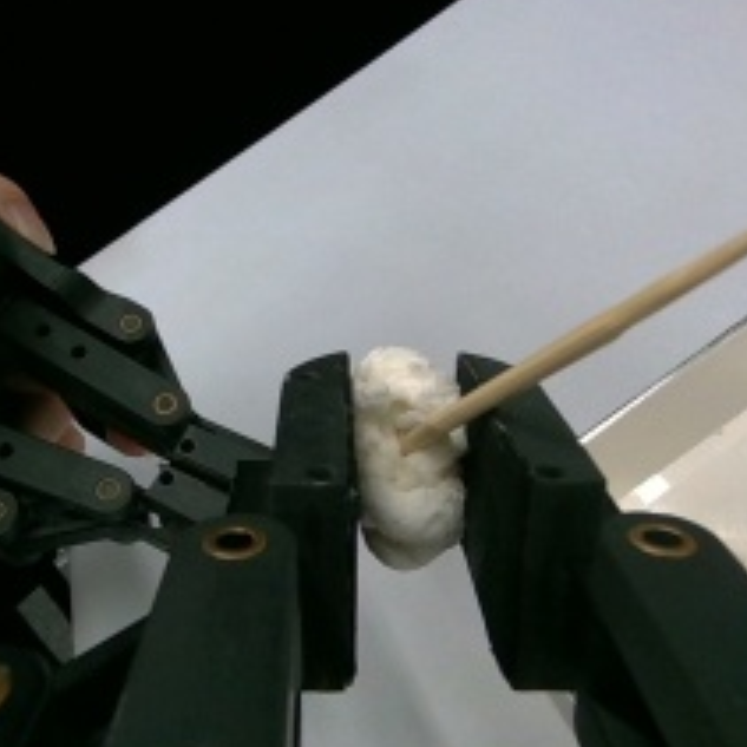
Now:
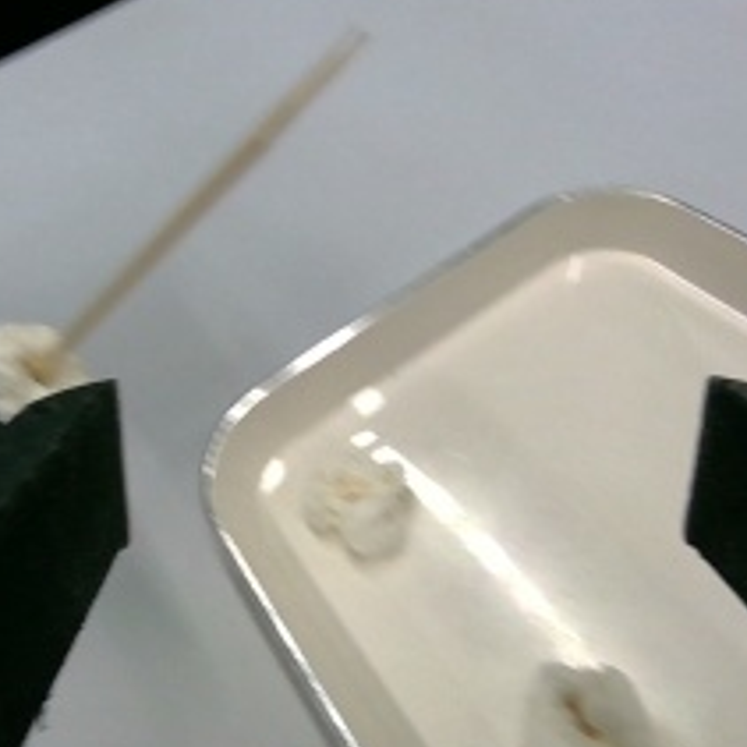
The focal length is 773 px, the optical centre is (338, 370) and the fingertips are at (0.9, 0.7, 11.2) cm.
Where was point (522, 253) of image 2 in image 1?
out of view
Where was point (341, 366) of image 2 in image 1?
[654, 430]
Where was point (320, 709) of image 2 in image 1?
out of view
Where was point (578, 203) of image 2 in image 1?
out of view
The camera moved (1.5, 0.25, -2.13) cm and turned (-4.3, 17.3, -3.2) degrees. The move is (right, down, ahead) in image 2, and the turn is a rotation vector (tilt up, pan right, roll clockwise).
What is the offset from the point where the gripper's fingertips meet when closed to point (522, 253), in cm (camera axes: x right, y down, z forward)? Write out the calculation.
Match in image 1: out of view, so can't triangulate
Depth: about 22.2 cm
Right of the camera = (x - centre x) * depth / focal length = (522 - 338) * 22.2 / 773 = 5.3 cm
Down from the camera = (y - centre y) * depth / focal length = (253 - 370) * 22.2 / 773 = -3.4 cm
Offset = (right, down, depth) - fingertips = (5.3, -3.4, 22.2) - (0.9, 0.7, 11.2) = (4.4, -4.1, 11.0) cm
Would closing now pinch that exact spot? no
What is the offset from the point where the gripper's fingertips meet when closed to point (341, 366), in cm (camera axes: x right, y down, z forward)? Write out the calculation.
Match in image 1: (654, 430)
Lens distortion: small
With the camera's turn undone = (654, 430) rotated by (4.3, -17.3, 3.2) degrees = (402, 379)
Shift in x = 402 - 341 = 61 px
Pixels from centre = 402 - 338 = 64 px
Depth = (focal length * move right - pixels from centre * move ahead) / shift = (773 * 1.5 - 64 * (-2.13)) / 61 = (1159.5 - (-136.32)) / 61 = 1295.82 / 61 = 21.2 cm
Right of the camera = (x - centre x) * depth / focal length = (341 - 338) * 21.2 / 773 = 0.1 cm
Down from the camera = (y - centre y) * depth / focal length = (366 - 370) * 21.2 / 773 = -0.1 cm
Offset = (right, down, depth) - fingertips = (0.1, -0.1, 21.2) - (0.9, 0.7, 11.2) = (-0.8, -0.8, 10.0) cm
Would closing now pinch that exact spot? no
